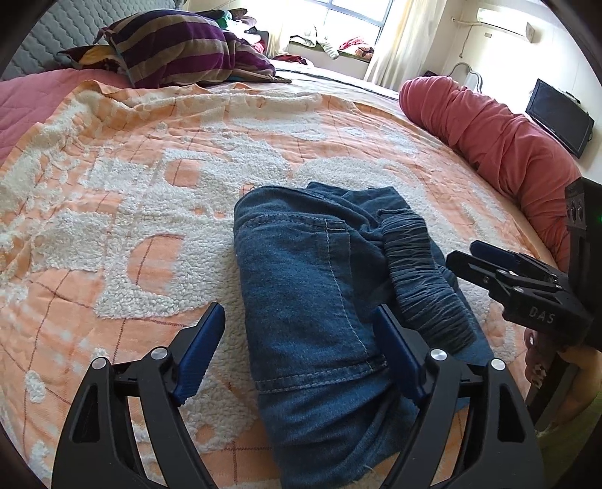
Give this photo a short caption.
Robot grippers near folded denim on a bed
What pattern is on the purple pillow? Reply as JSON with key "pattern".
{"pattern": "stripes"}
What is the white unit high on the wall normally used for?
It is normally used to cool or heat the air in a room.
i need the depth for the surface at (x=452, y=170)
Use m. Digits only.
0.467
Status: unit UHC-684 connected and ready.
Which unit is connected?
UHC-684
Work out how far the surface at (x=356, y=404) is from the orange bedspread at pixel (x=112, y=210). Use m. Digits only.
0.250
